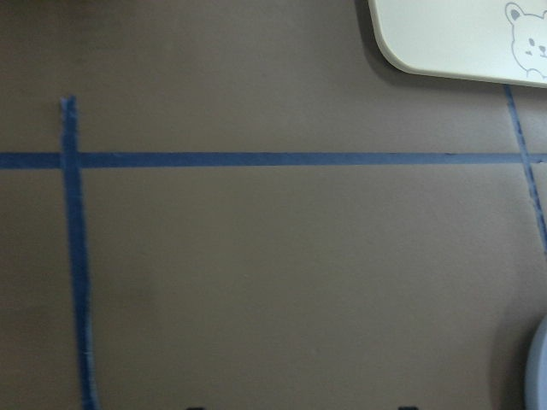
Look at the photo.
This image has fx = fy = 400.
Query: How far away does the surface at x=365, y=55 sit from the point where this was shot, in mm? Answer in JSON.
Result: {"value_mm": 339}
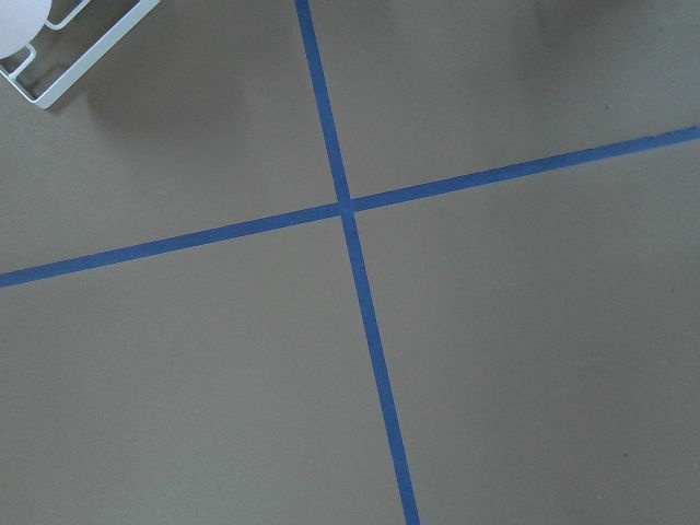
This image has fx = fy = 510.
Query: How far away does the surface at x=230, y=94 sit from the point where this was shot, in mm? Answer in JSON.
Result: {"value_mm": 378}
